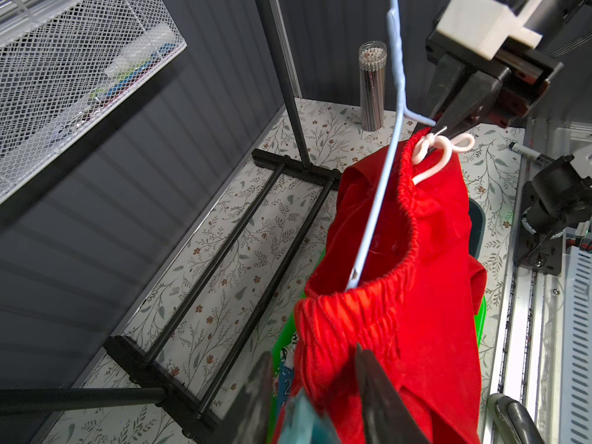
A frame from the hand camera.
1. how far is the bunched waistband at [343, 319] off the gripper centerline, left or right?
Right by 11 mm.
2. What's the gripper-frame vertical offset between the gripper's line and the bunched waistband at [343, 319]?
Up by 18 mm.
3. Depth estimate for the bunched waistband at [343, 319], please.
Approximately 90 mm.
